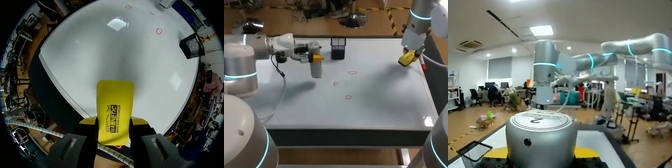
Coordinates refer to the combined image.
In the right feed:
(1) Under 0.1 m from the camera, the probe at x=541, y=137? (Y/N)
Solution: Y
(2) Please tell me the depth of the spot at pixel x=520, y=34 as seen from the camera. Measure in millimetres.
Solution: 3225 mm
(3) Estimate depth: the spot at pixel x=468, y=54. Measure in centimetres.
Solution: 375.7 cm
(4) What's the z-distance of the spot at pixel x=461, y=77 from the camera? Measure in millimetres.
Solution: 3517 mm
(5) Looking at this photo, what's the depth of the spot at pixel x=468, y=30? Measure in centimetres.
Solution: 209.6 cm
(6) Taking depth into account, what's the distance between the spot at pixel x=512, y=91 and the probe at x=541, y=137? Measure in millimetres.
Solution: 4244 mm
